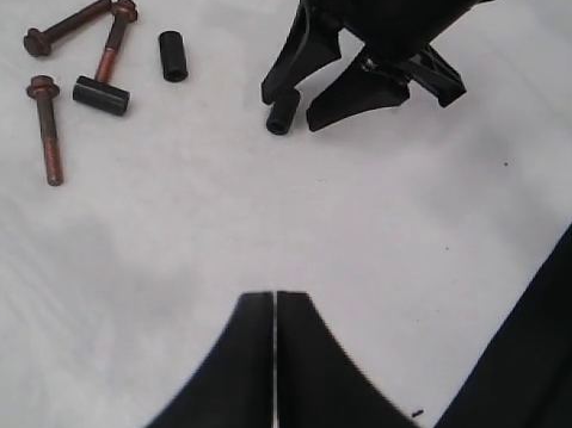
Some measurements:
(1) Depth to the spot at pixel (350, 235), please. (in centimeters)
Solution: 41.9 cm
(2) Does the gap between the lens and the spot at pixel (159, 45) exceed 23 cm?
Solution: yes
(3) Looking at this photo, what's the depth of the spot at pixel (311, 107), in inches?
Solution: 15.3 in
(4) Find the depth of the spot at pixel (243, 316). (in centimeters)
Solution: 10.4 cm
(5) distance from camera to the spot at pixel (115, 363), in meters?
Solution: 0.342 m
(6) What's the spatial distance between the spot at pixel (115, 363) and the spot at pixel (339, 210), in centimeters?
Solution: 18.2 cm
